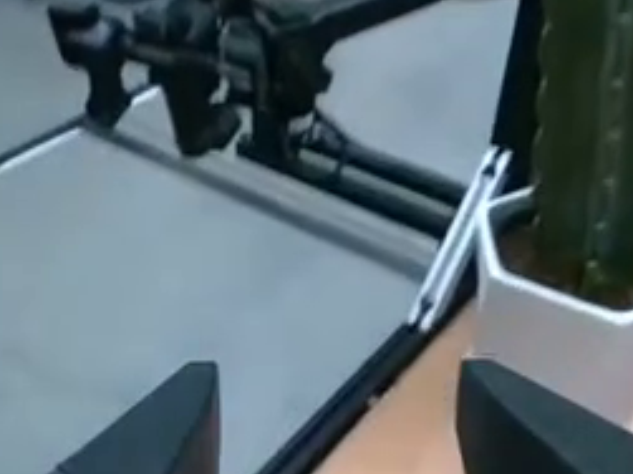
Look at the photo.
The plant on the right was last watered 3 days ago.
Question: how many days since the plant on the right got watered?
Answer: It was last watered 3 days ago.

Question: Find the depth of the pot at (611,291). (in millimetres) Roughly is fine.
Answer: 480 mm

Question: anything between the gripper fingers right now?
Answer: No, the fingers are open and not holding anything.

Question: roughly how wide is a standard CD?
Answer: A standard CD is 12 cm in diameter.

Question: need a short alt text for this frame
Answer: Wrist-camera view of a potted cactus beside a grey panel with black rails and brackets, with two dark gripper fingers at the bottom.

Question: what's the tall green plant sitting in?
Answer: a white angular pot

